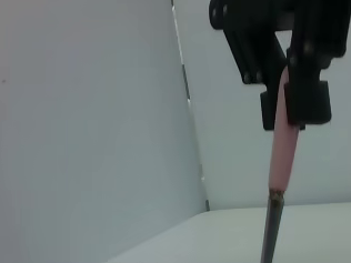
1. depth from camera for point (118, 32)
Answer in a sentence.
The depth of point (118, 32) is 84.4 cm.
2. How far apart, point to point, are point (161, 123) and point (104, 222)? Answer in a sentence.
As the crow flies, point (161, 123) to point (104, 222) is 17.7 cm.
3. Work out how far point (148, 232) is from the camera's viewpoint. Answer in a sentence.
Point (148, 232) sits 85.0 cm from the camera.
4. Please tell me the depth of point (104, 222) as seen from the camera. Answer in a sentence.
Point (104, 222) appears at a camera distance of 78.4 cm.
